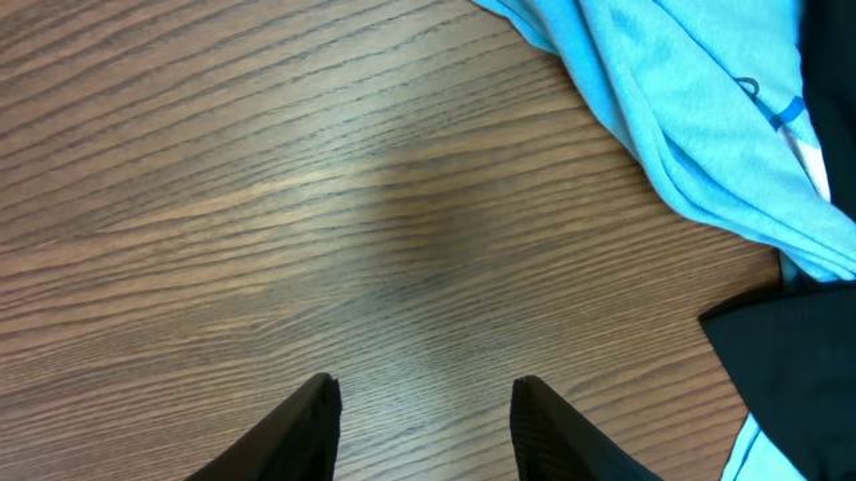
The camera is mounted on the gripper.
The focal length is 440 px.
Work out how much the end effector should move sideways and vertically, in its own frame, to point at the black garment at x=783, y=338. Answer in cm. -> Move 20.4 cm to the right and 8.3 cm down.
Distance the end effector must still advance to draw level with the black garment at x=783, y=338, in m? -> Around 0.129 m forward.
